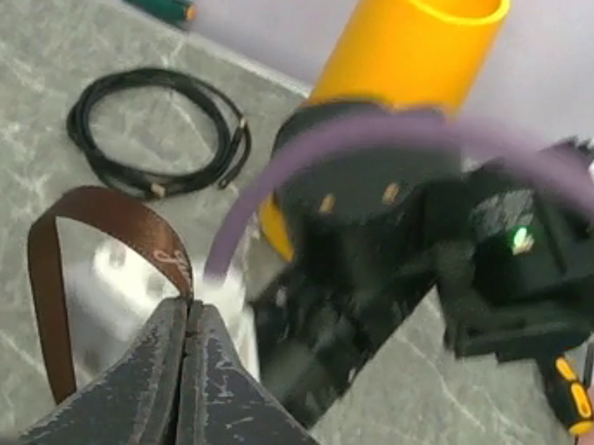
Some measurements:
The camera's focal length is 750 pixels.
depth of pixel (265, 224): 659 mm
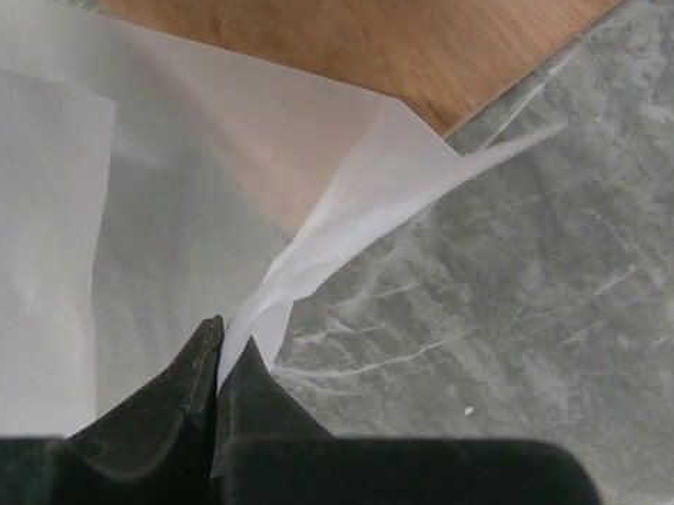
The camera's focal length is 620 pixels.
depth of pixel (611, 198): 230 mm
